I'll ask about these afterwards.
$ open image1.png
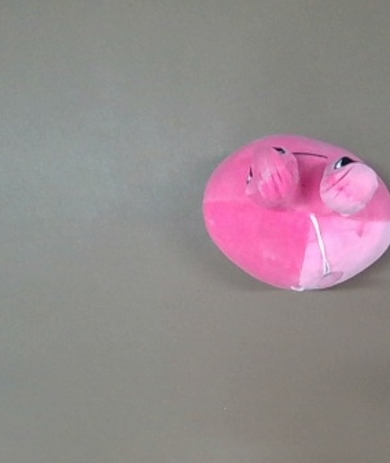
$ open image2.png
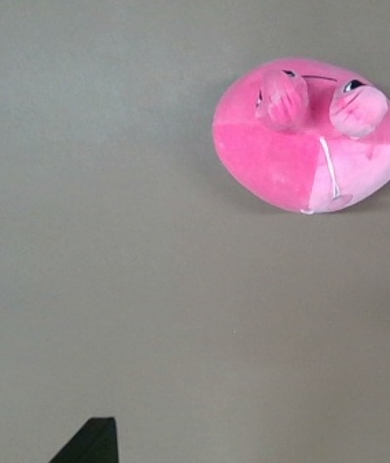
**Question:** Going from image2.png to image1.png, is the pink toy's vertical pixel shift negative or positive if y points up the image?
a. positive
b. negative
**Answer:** b

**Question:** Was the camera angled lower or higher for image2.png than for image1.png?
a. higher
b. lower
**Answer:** b

